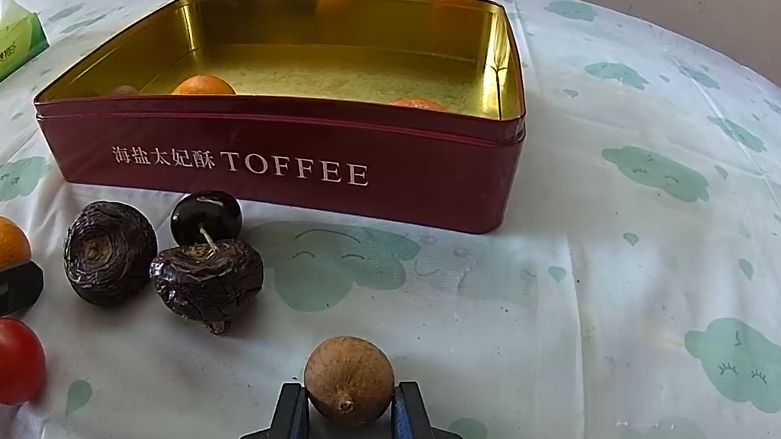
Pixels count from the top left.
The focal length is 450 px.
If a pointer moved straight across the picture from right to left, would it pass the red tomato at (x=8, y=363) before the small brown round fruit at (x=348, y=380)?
no

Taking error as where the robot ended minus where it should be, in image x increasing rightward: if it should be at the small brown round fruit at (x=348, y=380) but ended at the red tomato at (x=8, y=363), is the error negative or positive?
negative

